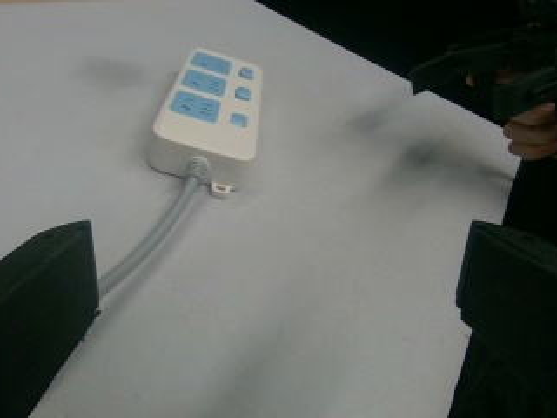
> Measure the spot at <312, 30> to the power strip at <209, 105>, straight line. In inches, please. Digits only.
17.8
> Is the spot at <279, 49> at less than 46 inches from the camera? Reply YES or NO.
YES
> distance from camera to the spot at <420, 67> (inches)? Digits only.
13.8
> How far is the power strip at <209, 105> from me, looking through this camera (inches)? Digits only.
10.9
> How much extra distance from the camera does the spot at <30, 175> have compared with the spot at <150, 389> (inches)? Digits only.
2.3
